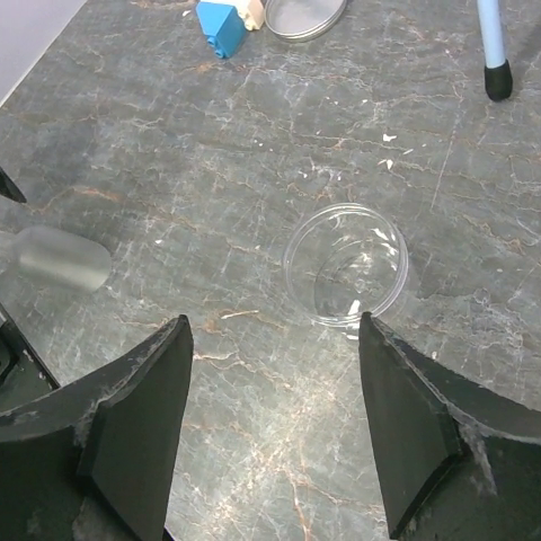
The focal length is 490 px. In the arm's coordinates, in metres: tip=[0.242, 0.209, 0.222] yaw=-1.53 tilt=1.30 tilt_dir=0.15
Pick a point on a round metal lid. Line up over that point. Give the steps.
Round metal lid: pixel (296, 25)
Spot straight below the gripper: (392, 406)
Gap right in the picture ≈ -0.059 m
Gap up in the picture ≈ 0.366 m
Picture right, in the arm's axes = (cos(yaw), sin(yaw)) = (cos(-1.53), sin(-1.53)) = (0.041, -0.999)
Picture up, in the arm's axes = (-sin(yaw), cos(yaw)) = (0.999, 0.041)
Move = gap right * picture right + gap up * picture up = -0.059 * (0.041, -0.999) + 0.366 * (0.999, 0.041) = (0.363, 0.074) m
New position = tip + move = (0.242, 0.209) + (0.363, 0.074) = (0.605, 0.283) m
Length of the move = sqrt(0.363^2 + 0.074^2) = 0.370 m
Lined up before moving (within 0.02 m)? 0.370 >= 0.02, so no
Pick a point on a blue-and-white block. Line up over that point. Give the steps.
Blue-and-white block: pixel (223, 27)
Spot straight below the gripper: (392, 406)
Gap right in the picture ≈ -0.129 m
Gap up in the picture ≈ 0.369 m
Picture right, in the arm's axes = (cos(yaw), sin(yaw)) = (cos(-1.53), sin(-1.53)) = (0.041, -0.999)
Picture up, in the arm's axes = (-sin(yaw), cos(yaw)) = (0.999, 0.041)
Move = gap right * picture right + gap up * picture up = -0.129 * (0.041, -0.999) + 0.369 * (0.999, 0.041) = (0.363, 0.144) m
New position = tip + move = (0.242, 0.209) + (0.363, 0.144) = (0.605, 0.353) m
Length of the move = sqrt(0.363^2 + 0.144^2) = 0.391 m
Lined up before moving (within 0.02 m)? 0.391 >= 0.02, so no
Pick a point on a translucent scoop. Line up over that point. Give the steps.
Translucent scoop: pixel (58, 258)
Spot straight below the gripper: (392, 406)
Gap right in the picture ≈ -0.330 m
Gap up in the picture ≈ 0.163 m
Picture right, in the arm's axes = (cos(yaw), sin(yaw)) = (cos(-1.53), sin(-1.53)) = (0.041, -0.999)
Picture up, in the arm's axes = (-sin(yaw), cos(yaw)) = (0.999, 0.041)
Move = gap right * picture right + gap up * picture up = -0.330 * (0.041, -0.999) + 0.163 * (0.999, 0.041) = (0.149, 0.336) m
New position = tip + move = (0.242, 0.209) + (0.149, 0.336) = (0.391, 0.545) m
Length of the move = sqrt(0.149^2 + 0.336^2) = 0.368 m
Lined up before moving (within 0.02 m)? 0.368 >= 0.02, so no
